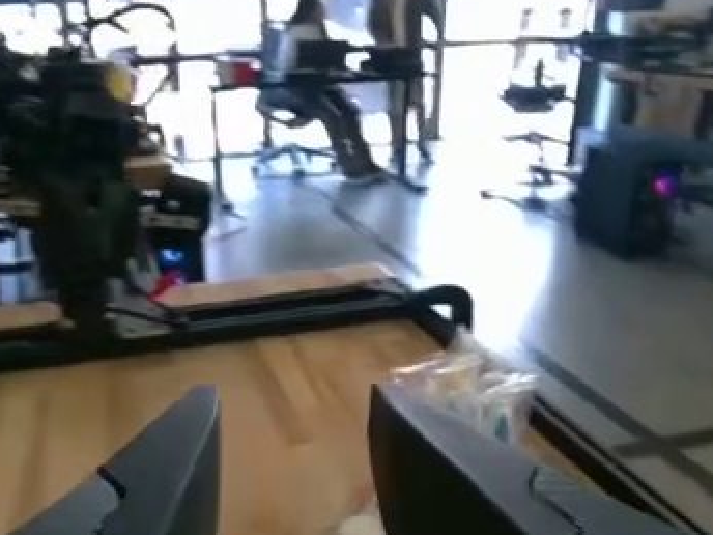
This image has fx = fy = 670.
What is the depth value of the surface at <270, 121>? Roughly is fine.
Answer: 4.48 m from the camera.
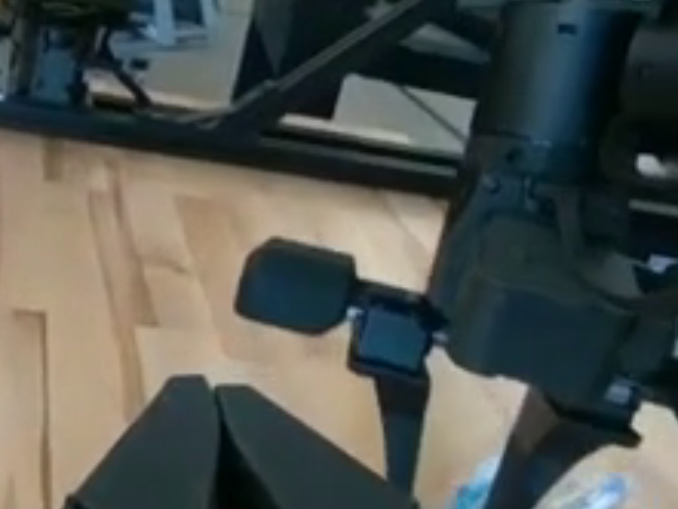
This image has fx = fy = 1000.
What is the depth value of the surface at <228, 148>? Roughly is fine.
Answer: 0.51 m from the camera.
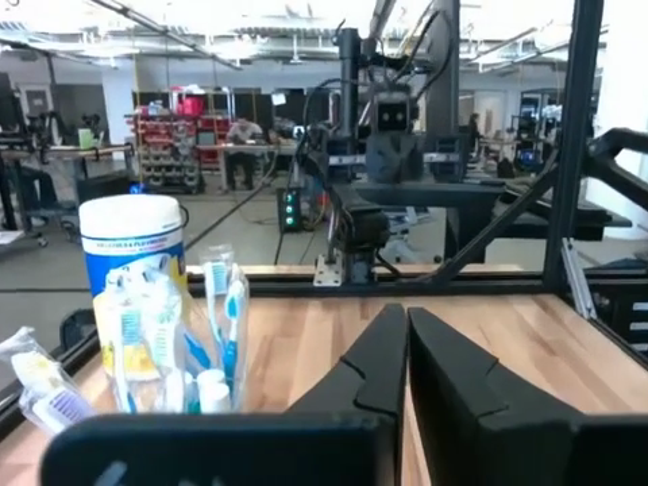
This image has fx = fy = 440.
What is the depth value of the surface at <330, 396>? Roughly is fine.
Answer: 0.06 m from the camera.
